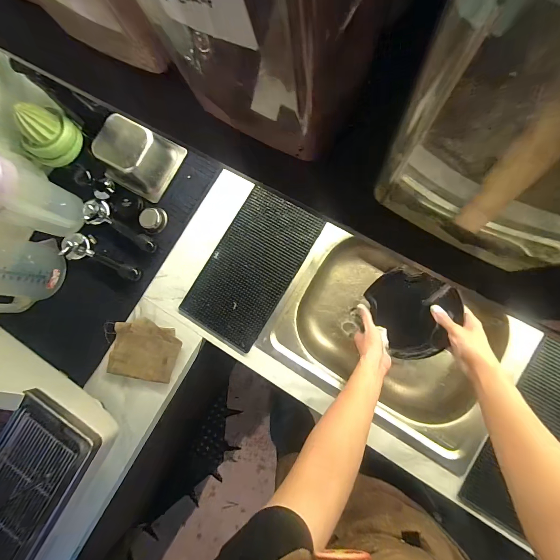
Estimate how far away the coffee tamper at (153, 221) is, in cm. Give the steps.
Edges: (138, 219), (168, 219)
Physical size: about 7.5 cm
Apparent size = 168 - 138 = 30 px
Focal length: about 280 px
Distance = focal length * physical size / apparent size = 280 * 7.5 / 30 = 70.0 cm
